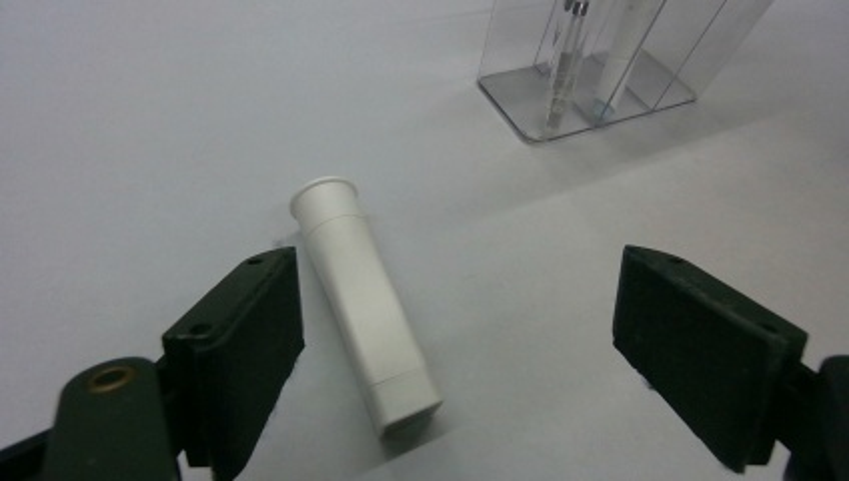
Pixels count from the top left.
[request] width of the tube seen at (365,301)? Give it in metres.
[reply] 0.021 metres
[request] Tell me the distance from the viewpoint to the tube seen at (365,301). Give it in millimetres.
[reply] 139 millimetres
